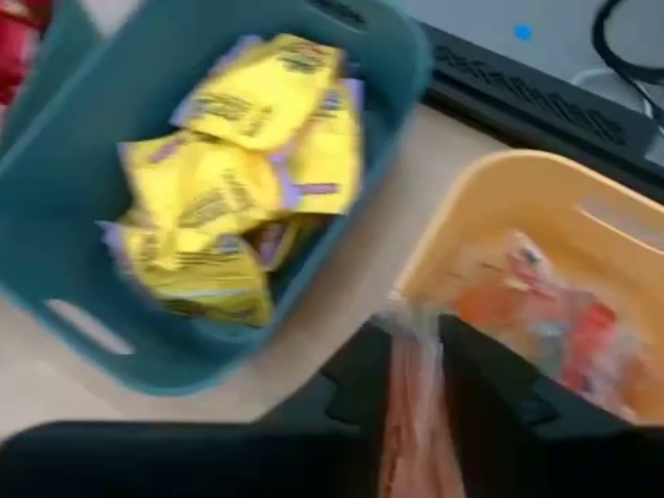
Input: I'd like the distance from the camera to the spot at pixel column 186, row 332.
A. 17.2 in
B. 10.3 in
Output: B. 10.3 in
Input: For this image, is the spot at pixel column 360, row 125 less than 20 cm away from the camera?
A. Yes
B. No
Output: B. No
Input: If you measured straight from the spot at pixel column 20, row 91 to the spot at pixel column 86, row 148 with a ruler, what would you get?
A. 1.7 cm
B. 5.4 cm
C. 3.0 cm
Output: B. 5.4 cm
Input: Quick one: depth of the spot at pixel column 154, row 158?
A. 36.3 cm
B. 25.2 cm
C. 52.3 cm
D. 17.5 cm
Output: B. 25.2 cm
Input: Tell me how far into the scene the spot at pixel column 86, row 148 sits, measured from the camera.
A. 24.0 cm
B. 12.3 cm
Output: A. 24.0 cm
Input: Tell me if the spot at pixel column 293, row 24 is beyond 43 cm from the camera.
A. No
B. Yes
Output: A. No
